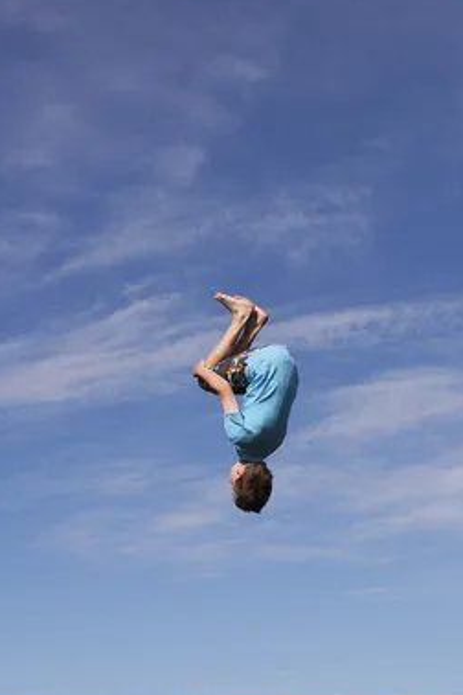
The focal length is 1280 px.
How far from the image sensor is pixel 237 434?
24.7 ft

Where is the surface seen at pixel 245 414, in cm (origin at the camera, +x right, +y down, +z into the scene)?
(8, 40, 758)

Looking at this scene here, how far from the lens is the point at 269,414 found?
7515 mm

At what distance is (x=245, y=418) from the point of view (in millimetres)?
7556

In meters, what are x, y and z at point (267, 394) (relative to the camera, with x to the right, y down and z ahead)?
(0.21, 0.28, 7.62)

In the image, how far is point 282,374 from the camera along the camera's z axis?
25.2 feet

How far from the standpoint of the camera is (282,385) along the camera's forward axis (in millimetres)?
7637

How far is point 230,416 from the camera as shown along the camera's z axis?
7582mm

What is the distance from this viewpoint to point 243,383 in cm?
790

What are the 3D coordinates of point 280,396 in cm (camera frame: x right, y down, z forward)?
(29, 29, 760)

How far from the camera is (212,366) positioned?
7.81m

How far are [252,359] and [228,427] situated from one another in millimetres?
503

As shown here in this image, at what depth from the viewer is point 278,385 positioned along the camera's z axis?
7.63m
